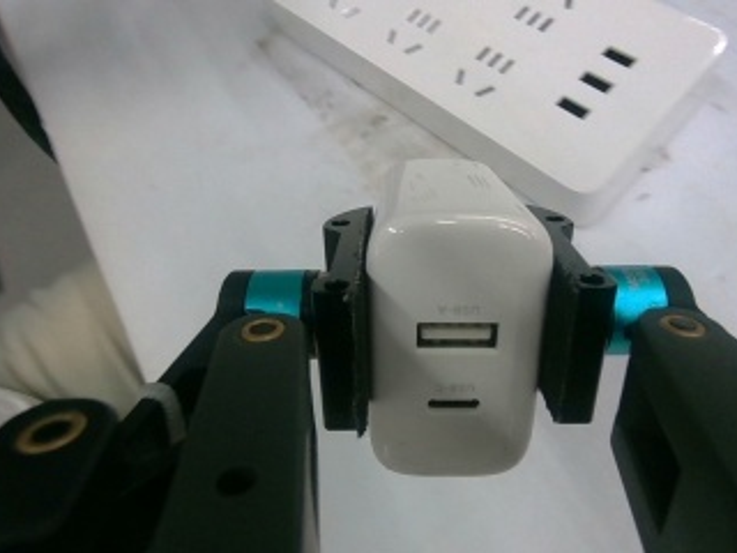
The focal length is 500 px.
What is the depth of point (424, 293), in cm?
9.1
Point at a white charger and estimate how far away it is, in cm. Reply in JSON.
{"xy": [459, 263], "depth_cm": 8.8}
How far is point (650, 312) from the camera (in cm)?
8.0
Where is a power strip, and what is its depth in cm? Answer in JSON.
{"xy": [551, 84], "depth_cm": 19.8}
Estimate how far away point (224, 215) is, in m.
0.255
